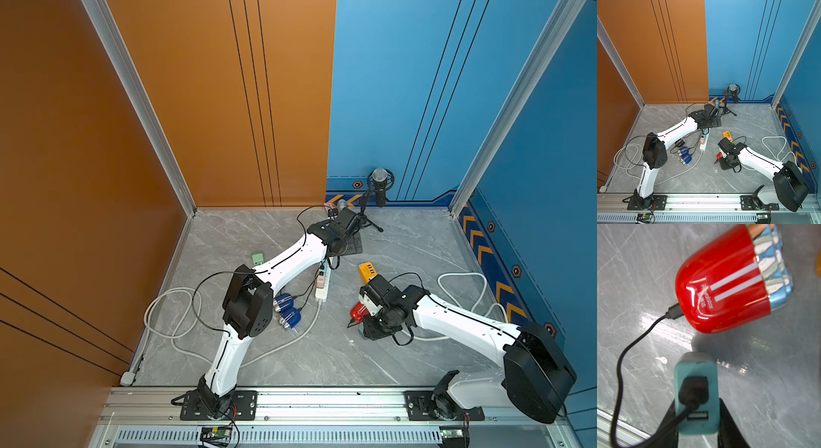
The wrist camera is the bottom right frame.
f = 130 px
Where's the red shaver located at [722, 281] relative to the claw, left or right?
Right
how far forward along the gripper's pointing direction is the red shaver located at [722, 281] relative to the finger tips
1.7 centimetres
